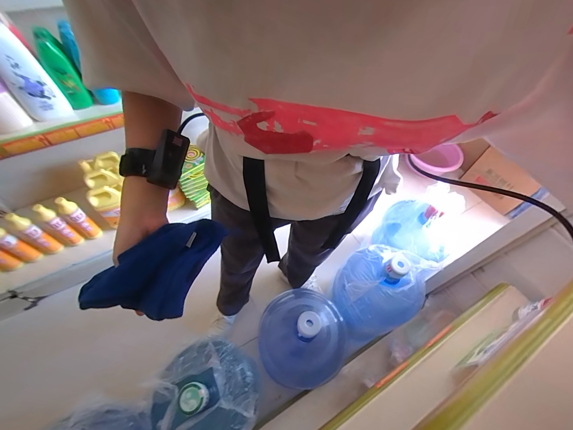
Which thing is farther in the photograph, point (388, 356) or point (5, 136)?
point (388, 356)

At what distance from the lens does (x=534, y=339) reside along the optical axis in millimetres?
313

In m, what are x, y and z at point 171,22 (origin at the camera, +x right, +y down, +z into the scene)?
(-0.084, -0.140, 0.189)

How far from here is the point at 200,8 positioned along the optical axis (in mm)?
173

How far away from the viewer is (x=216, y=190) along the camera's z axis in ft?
1.53

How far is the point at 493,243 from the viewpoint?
0.67 m

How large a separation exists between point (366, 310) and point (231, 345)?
38.7 centimetres

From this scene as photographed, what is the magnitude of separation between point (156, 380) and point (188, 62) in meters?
0.69

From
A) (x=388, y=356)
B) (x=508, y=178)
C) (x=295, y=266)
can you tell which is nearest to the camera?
(x=388, y=356)

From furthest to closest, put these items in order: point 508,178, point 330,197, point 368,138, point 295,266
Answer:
point 508,178 > point 295,266 > point 330,197 > point 368,138

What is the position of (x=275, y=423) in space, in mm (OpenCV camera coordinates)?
(-31, 610, 761)

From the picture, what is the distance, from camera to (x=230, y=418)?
581 mm

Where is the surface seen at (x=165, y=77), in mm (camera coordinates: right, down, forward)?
(-132, -150, 283)

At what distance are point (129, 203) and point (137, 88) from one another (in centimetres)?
13.0

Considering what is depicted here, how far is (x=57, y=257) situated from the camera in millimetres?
1001

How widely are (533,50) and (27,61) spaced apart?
3.065 feet

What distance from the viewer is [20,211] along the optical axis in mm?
1149

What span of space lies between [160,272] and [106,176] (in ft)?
3.02

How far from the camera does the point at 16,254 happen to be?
957mm

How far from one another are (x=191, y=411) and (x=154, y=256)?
392mm

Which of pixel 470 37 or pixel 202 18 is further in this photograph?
pixel 202 18

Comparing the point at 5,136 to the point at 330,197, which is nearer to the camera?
the point at 330,197

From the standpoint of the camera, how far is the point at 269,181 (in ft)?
1.17
